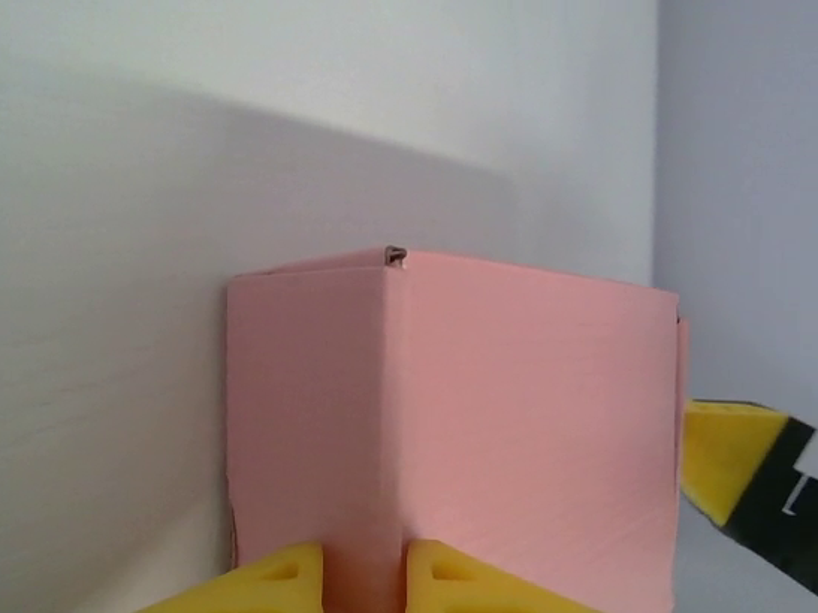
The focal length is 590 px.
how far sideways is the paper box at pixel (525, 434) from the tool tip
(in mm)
Roughly 37 millimetres to the right for the paper box at pixel (525, 434).
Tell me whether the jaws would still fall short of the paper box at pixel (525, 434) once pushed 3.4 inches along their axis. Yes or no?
No
